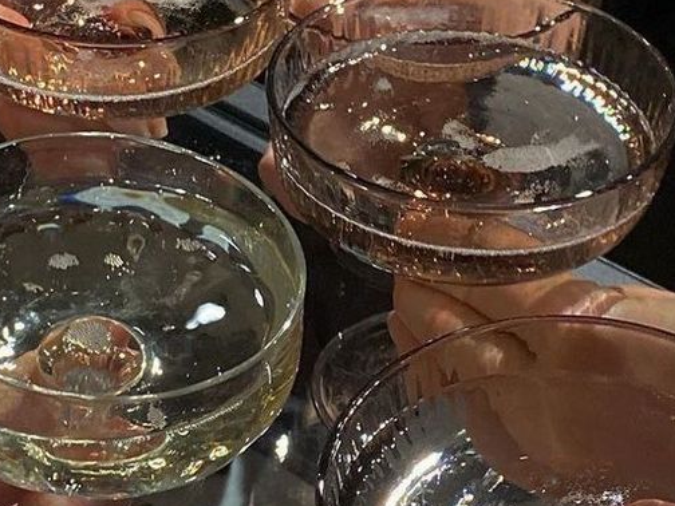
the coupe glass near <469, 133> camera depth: 0.60 m.
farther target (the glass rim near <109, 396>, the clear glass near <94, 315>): The clear glass.
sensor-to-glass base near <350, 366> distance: 0.64 m.
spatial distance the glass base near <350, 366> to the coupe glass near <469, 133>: 0.08 m.
